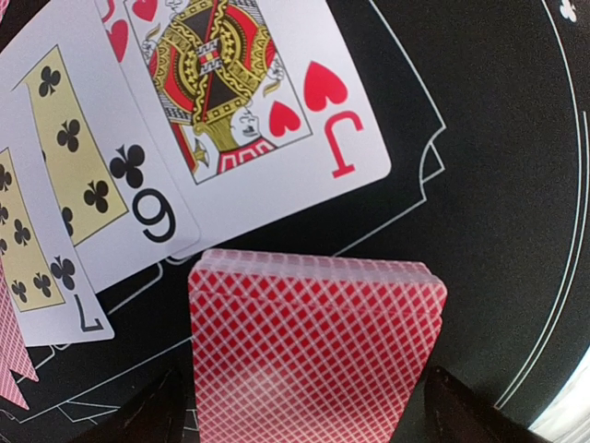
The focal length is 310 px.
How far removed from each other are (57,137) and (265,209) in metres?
0.066

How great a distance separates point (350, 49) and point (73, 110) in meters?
0.076

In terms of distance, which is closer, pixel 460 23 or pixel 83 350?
pixel 460 23

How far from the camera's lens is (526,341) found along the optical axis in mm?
96

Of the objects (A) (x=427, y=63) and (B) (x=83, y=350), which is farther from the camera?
(B) (x=83, y=350)

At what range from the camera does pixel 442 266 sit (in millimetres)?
84

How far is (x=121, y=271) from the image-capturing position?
0.081 m

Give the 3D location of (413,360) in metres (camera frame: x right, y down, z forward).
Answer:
(0.031, 0.036, 0.076)

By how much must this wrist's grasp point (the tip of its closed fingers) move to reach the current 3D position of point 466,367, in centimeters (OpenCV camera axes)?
(6.1, -0.1, 0.4)

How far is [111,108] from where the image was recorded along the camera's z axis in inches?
2.65

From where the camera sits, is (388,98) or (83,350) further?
(83,350)

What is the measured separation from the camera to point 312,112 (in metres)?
0.070

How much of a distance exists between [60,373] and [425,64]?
0.171 metres

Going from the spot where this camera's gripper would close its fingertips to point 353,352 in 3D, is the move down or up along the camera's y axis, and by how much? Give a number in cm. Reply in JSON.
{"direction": "up", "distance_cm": 2.1}

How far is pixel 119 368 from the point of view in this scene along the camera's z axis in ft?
0.304

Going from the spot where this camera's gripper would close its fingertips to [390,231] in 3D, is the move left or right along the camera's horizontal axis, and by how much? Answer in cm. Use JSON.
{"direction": "right", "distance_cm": 2.3}

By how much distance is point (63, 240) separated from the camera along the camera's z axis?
7.7cm

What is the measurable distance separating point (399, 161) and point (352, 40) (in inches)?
1.28

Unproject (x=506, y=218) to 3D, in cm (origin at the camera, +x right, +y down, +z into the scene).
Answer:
(6.2, -0.3, 8.0)

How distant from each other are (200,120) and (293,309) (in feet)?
0.165

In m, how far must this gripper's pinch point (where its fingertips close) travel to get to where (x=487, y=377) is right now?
0.075

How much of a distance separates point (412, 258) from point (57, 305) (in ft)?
0.388

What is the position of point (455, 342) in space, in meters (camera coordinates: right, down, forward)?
(0.053, 0.039, 0.093)

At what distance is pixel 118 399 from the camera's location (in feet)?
0.322

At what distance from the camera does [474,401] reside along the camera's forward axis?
6.5cm
